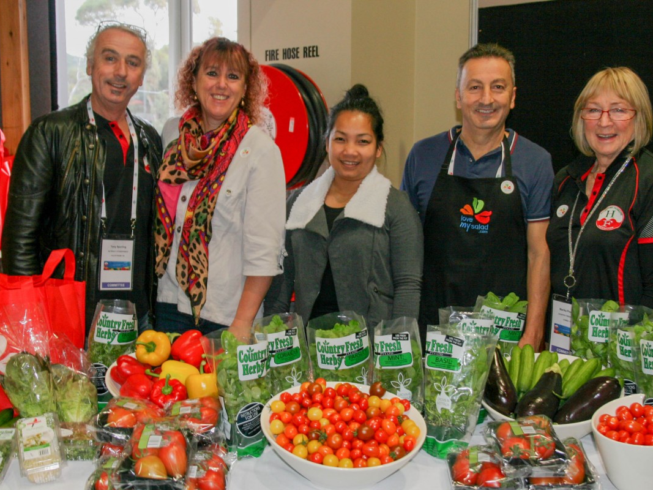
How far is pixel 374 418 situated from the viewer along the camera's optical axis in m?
1.54

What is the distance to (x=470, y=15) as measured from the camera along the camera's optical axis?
12.8ft

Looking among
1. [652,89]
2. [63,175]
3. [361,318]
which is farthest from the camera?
[652,89]

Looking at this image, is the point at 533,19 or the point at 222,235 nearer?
the point at 222,235

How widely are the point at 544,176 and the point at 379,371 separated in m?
1.25

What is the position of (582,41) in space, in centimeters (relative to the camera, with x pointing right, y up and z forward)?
(143, 113, 351)

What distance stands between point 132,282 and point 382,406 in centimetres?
129

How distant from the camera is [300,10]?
3.73m

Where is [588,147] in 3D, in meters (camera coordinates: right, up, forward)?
(1.05, 0.39, 2.52)

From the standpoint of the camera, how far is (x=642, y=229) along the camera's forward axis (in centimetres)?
229

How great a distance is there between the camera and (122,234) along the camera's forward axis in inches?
95.7

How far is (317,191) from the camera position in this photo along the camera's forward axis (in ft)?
8.34

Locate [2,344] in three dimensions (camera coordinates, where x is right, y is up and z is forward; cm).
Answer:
(-92, -28, 175)

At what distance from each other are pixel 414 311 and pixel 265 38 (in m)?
2.38

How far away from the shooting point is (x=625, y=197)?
2.33 m

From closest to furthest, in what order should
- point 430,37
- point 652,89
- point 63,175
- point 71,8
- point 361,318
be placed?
point 361,318
point 63,175
point 652,89
point 430,37
point 71,8

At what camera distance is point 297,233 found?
2.47 metres

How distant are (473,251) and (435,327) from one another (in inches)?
36.2

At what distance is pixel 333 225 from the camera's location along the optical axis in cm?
245

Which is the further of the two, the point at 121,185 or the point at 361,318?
the point at 121,185

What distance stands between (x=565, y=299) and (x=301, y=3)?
2426 millimetres

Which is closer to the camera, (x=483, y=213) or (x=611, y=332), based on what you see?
(x=611, y=332)

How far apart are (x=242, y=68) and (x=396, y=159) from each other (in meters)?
1.75
